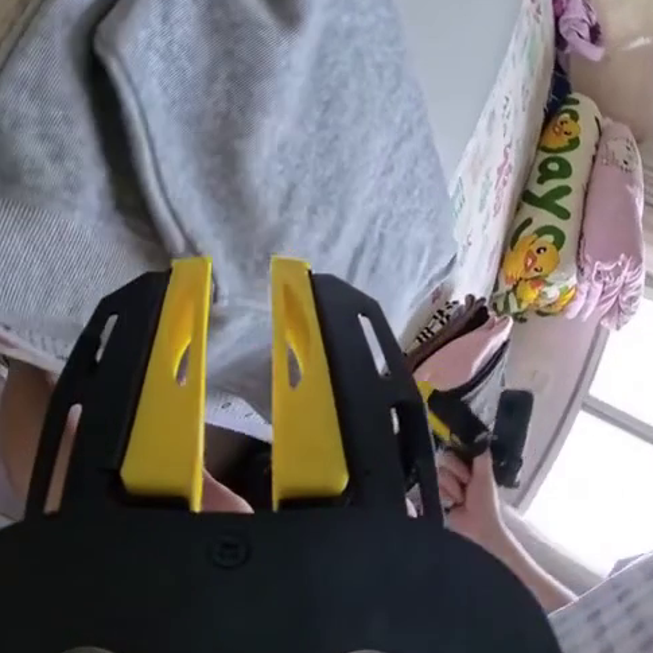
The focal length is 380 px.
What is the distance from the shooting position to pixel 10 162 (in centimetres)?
11.5

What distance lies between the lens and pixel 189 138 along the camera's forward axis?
19.0 cm

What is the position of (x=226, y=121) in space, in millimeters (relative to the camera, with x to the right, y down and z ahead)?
(-58, -125, 203)

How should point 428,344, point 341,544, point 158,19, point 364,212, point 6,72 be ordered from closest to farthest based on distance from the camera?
point 341,544, point 6,72, point 158,19, point 364,212, point 428,344

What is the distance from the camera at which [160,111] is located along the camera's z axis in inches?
6.56

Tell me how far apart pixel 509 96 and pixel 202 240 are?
998 millimetres

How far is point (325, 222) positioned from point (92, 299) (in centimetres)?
20.7

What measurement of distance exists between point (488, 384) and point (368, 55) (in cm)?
76.0

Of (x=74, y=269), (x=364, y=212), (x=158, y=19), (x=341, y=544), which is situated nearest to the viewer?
(x=341, y=544)

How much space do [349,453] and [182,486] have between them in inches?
1.28

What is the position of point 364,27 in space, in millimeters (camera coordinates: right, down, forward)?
(47, -257, 268)

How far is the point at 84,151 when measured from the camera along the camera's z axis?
5.63 inches

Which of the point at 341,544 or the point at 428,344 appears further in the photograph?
the point at 428,344

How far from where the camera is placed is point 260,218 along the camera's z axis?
0.26 meters

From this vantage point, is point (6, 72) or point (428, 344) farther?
point (428, 344)

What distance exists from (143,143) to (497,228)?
4.011 ft

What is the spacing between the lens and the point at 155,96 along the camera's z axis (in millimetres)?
159

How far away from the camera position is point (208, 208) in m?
0.22

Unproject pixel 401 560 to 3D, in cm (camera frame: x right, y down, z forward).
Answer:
(1.3, 3.7, 5.6)

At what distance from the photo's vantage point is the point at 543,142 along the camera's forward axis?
1.43m

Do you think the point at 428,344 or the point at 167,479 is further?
the point at 428,344

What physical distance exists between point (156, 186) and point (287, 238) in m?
0.13

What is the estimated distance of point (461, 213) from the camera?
746 mm
